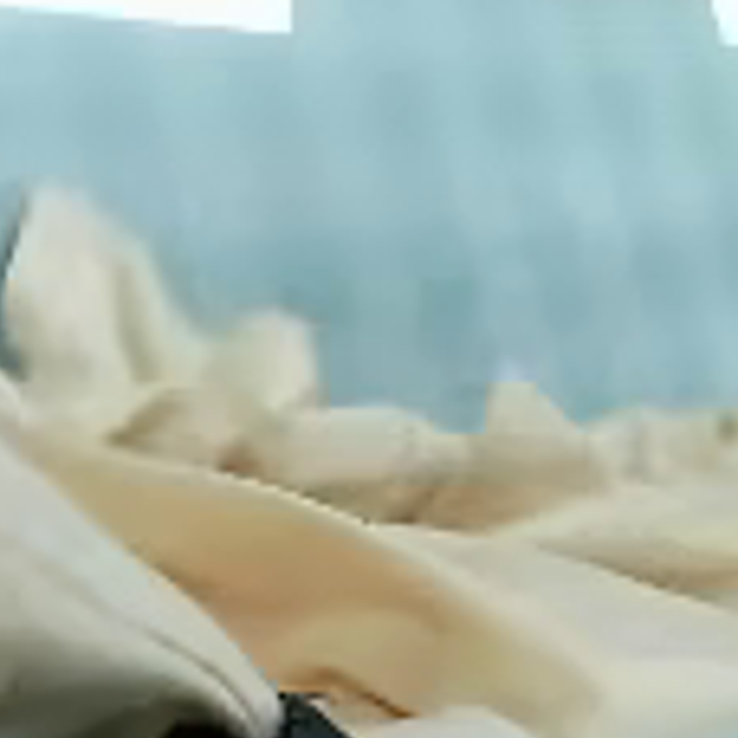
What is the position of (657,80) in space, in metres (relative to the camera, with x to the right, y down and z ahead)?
(0.158, -0.157, 0.883)

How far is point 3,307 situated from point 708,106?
48.5cm

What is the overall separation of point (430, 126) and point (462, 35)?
64 mm

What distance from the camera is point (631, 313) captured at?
0.806m

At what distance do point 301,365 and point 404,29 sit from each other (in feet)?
0.675

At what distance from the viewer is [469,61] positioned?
78.4cm

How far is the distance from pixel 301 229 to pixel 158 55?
9.4 cm

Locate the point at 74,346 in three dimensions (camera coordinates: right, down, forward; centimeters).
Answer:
(-10.9, -0.9, 57.4)

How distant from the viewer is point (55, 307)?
0.575 metres

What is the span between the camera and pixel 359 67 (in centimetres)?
73.0

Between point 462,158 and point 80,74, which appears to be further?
point 462,158

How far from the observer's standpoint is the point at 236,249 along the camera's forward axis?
652 mm

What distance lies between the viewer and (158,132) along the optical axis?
642 millimetres

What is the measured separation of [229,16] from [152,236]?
129 mm

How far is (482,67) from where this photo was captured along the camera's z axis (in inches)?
31.06

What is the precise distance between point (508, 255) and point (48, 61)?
0.249 metres

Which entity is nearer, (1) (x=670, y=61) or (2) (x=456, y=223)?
(2) (x=456, y=223)

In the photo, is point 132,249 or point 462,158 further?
point 462,158

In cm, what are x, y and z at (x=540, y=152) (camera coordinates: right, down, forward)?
(8.5, -10.8, 79.9)

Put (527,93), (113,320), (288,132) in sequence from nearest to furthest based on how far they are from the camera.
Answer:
1. (113,320)
2. (288,132)
3. (527,93)

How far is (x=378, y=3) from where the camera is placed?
752mm

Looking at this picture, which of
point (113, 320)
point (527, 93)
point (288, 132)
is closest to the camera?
point (113, 320)

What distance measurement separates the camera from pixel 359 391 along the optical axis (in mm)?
672
